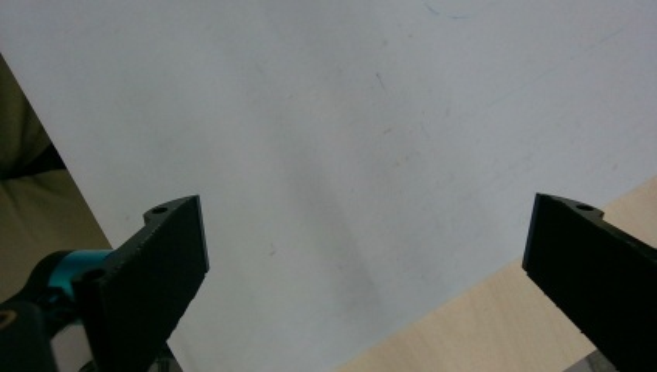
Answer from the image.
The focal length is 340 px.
Depth reading at the surface at (135, 129)? (Unit: meters) Reply in plain English.
0.248 m or so.
I'd like the distance from the camera to the surface at (75, 236). (Unit: meters) Reply in plain English.
0.347 m or so.
What's the range from the camera to the surface at (275, 171)? (Unit: meters) Reply in plain English.
0.258 m or so.
Need depth of the surface at (527, 47) from the camera. (Unit: meters) Reply in plain English.
Roughly 0.281 m.
At what distance from the camera does the surface at (479, 174) appear? (Unit: meters) Reply in plain English.
Roughly 0.275 m.
